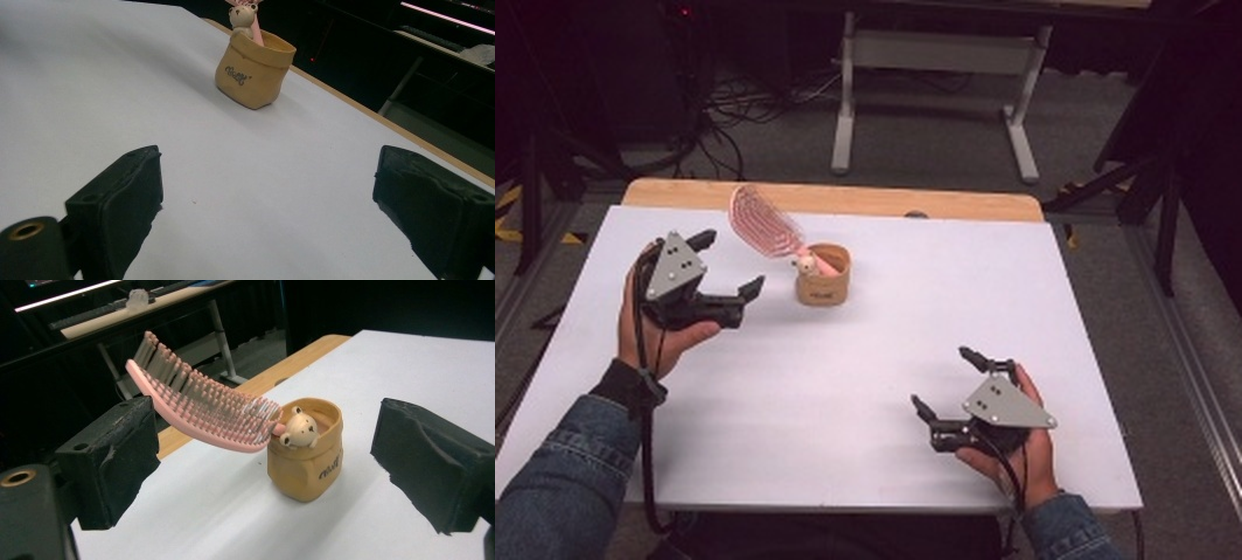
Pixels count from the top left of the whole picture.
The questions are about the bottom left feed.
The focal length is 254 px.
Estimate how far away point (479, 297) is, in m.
0.689
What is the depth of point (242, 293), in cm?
219.1
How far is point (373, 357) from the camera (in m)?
0.475
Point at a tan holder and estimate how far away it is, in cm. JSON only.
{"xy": [304, 457], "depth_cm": 22.7}
